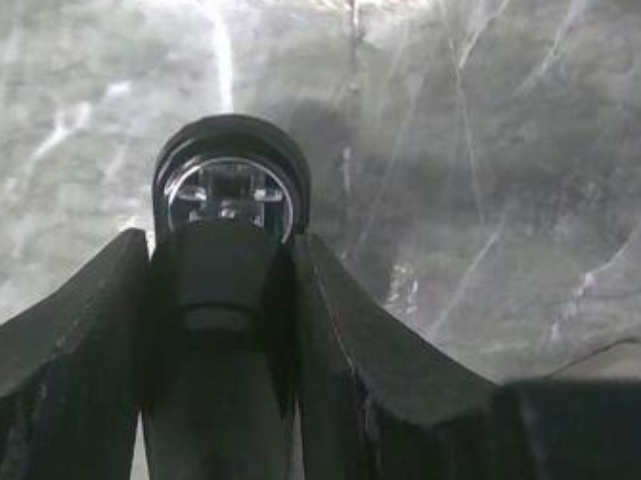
<question>Need to know how much deeper the spot at (x=544, y=4) is than the spot at (x=217, y=310).</question>
<answer>by 3.3 cm</answer>
<question>What's the straight distance from the spot at (x=127, y=88) over to the spot at (x=485, y=289)?</question>
<answer>Straight line: 11.2 cm.</answer>
<question>what depth is the spot at (x=127, y=88) at</question>
<answer>20.7 cm from the camera.</answer>
<question>Calculate the distance from the spot at (x=435, y=188) to the spot at (x=544, y=4).</question>
<answer>It comes to 5.1 cm.</answer>
<question>From the camera, how far is the spot at (x=485, y=289)?</question>
<answer>The spot at (x=485, y=289) sits about 20.1 cm away.</answer>
<question>Can you tell how far the spot at (x=586, y=155) is from the camera?</question>
<answer>That's 18.4 cm.</answer>
<question>Estimate how far from the lens the spot at (x=429, y=171) is.</question>
<answer>Maybe 19.4 cm.</answer>
